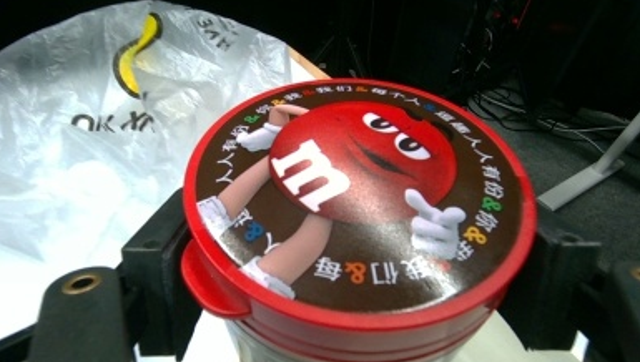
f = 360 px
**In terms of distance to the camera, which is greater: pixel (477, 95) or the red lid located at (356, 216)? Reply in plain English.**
Of pixel (477, 95) and the red lid located at (356, 216), the one farther from the camera is pixel (477, 95).

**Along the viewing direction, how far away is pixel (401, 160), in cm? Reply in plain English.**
In camera coordinates, pixel (401, 160) has a depth of 7.8 centimetres.

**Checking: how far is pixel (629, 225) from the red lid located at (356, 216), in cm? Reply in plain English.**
The red lid located at (356, 216) lies at a distance from pixel (629, 225) of about 164.8 centimetres.

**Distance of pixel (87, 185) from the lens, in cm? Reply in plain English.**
Looking through the camera, pixel (87, 185) is about 30.4 centimetres away.

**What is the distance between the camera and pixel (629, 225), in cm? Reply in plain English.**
The range from the camera to pixel (629, 225) is 129.9 centimetres.

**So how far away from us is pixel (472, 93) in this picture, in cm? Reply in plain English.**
Pixel (472, 93) has a depth from the camera of 177.2 centimetres.

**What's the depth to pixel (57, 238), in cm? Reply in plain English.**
The estimated depth of pixel (57, 238) from the camera is 30.0 centimetres.

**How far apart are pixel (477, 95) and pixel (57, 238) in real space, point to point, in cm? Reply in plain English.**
A string stretched from pixel (477, 95) to pixel (57, 238) would measure 187.2 centimetres.

